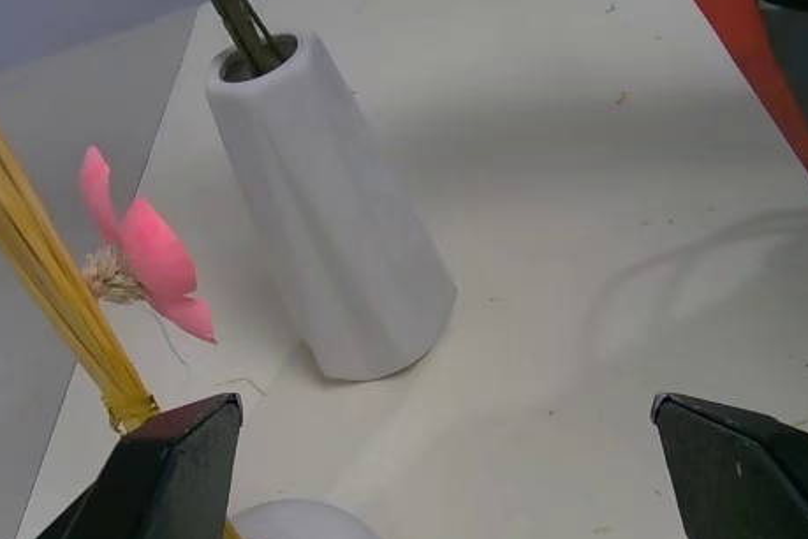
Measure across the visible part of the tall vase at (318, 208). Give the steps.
Actual size ≈ 5.6 cm
Endpoints: (263, 236), (390, 172)
Apparent size = sqrt((390 - 263)^2 + (236 - 172)^2) = 142 px
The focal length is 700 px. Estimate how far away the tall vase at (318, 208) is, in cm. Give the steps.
Distance = focal length * actual size / apparent size = 700 * 5.6 / 142 = 27.6 cm
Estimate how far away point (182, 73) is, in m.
0.572
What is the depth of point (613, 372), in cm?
28.1
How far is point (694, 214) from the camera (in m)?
0.318
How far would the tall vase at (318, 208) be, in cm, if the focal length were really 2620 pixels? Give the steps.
Distance = focal length * actual size / apparent size = 2620 * 5.6 / 142 = 103.3 cm
